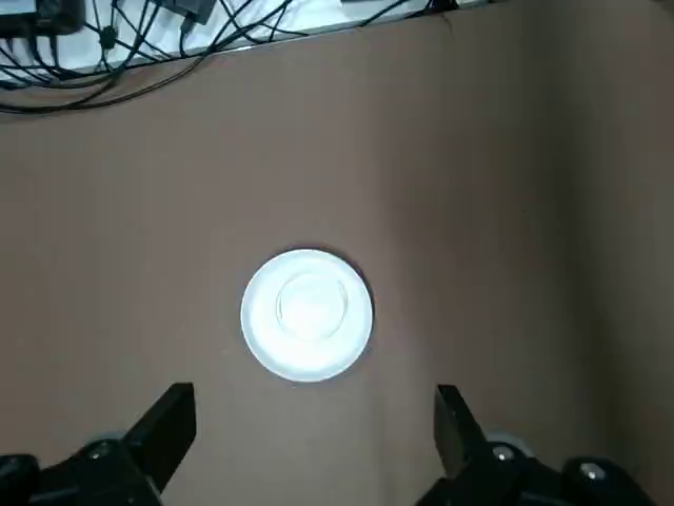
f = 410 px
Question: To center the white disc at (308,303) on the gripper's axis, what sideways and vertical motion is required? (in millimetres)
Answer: It's 43 mm left and 67 mm down in the gripper's frame.

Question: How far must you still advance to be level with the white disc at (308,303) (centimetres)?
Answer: Close to 42.5 cm.

